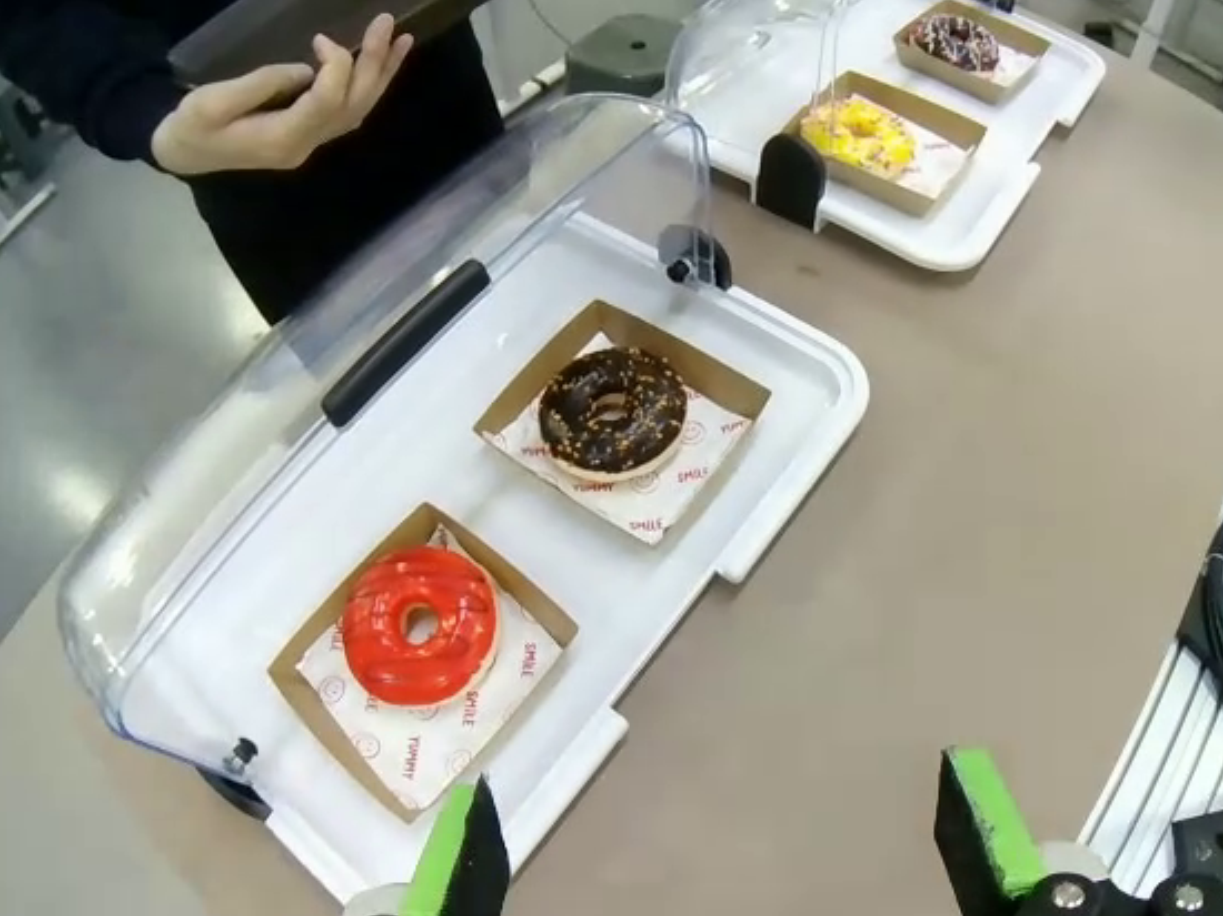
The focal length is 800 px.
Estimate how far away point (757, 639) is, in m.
0.468
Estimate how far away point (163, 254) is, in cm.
187.1
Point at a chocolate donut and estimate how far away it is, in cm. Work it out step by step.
Pixel: (614, 405)
Edges: (539, 413), (685, 413)
Size in the image = 685 − 539 = 146 px
True size ≈ 9.3 cm
Depth = focal length × true size ÷ size in the image = 800 × 9.3 ÷ 146 = 51.0 cm
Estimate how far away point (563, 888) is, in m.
0.409
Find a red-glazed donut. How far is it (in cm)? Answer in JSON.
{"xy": [436, 581], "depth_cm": 43.4}
